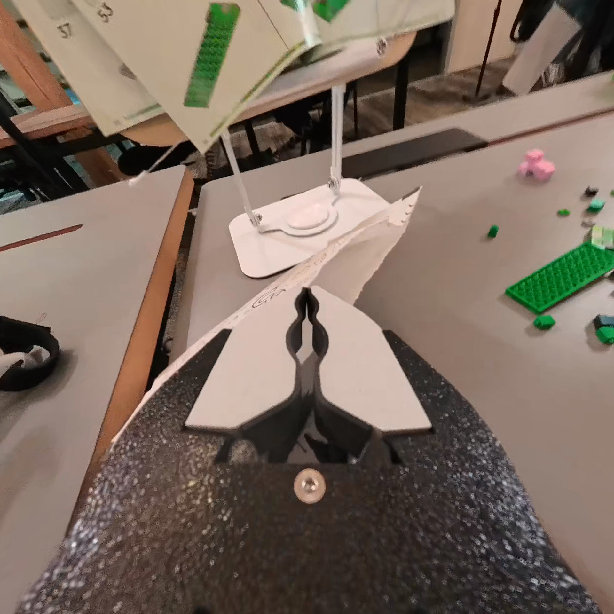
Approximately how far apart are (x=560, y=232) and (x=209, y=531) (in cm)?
39.6

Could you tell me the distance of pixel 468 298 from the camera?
248 millimetres

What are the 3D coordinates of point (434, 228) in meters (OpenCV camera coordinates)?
(0.160, -0.098, 0.324)

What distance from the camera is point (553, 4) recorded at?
69.59 inches

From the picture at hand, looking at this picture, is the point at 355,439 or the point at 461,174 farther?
the point at 461,174

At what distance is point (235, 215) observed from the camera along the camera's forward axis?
0.435 meters

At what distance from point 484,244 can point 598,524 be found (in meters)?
0.246

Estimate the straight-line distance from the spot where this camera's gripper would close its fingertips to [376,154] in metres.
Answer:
0.467

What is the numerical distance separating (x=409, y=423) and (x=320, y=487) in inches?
1.09

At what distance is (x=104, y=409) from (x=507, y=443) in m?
0.277

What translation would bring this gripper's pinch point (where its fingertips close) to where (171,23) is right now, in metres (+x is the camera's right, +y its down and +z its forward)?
(-0.091, -0.182, 0.030)

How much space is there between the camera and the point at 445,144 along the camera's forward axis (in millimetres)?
467

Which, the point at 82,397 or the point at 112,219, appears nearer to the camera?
the point at 82,397

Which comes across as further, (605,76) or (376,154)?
(605,76)

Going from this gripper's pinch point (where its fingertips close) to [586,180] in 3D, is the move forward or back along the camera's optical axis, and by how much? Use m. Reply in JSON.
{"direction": "forward", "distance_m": 0.187}

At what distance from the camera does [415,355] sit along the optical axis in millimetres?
85

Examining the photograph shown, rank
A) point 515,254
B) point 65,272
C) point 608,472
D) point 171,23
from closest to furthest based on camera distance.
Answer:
1. point 608,472
2. point 171,23
3. point 515,254
4. point 65,272

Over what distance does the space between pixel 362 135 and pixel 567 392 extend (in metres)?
2.887

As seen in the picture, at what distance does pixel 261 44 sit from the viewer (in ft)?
0.591

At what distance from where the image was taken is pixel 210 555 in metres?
0.041

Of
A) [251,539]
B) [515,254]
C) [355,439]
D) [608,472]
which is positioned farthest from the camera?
[515,254]

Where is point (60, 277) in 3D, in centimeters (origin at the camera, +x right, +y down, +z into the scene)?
(-30.1, -3.7, 31.5)

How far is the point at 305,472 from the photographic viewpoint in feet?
0.170

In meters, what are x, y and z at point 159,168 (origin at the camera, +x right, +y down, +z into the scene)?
(-1.019, -0.955, 1.778)

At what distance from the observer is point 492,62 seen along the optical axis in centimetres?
323.3

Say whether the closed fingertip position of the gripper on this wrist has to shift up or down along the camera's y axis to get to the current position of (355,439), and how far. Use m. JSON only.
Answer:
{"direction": "down", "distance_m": 0.045}

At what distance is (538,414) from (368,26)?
36.8 centimetres
